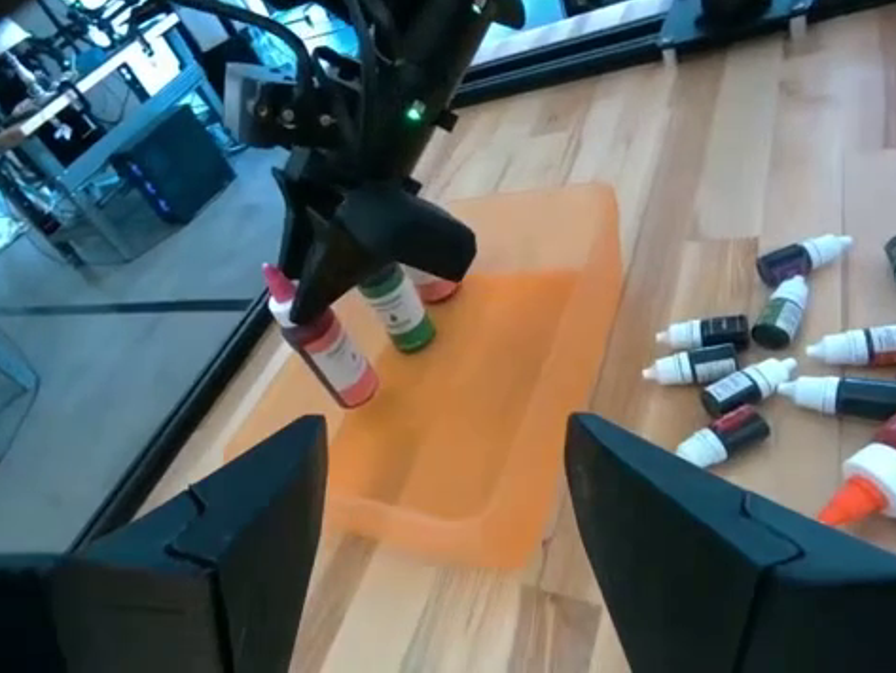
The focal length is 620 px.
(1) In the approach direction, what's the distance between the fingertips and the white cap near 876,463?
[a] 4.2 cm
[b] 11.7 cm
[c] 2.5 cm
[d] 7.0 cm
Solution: b
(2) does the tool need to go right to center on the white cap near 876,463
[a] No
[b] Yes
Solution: b
